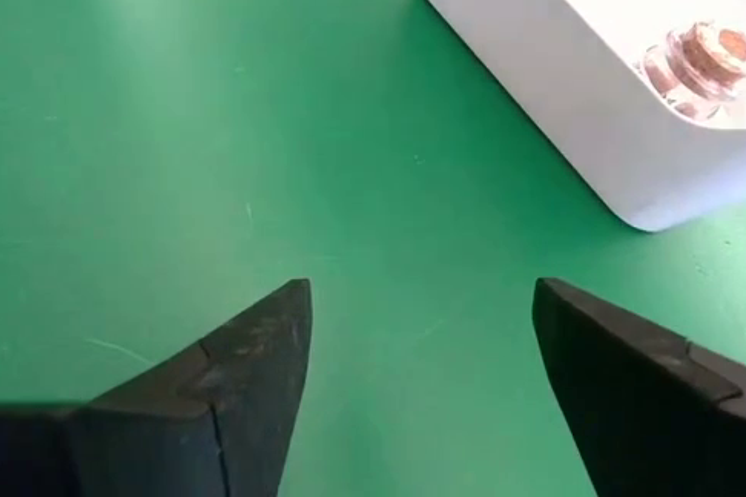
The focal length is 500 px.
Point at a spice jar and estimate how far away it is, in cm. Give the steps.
Position in the image: (694, 66)
Opposite edges: (676, 31), (730, 100)
Size in pixels = √((730 − 676)² + (100 − 31)²) = 88 px
Actual size ≈ 3.5 cm
Distance from the camera = focal length × actual size ÷ size in pixels = 500 × 3.5 ÷ 88 = 19.9 cm
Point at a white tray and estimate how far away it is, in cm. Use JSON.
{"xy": [557, 36], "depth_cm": 20.0}
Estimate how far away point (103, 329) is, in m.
0.147
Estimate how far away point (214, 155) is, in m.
0.181
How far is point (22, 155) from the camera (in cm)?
16.2
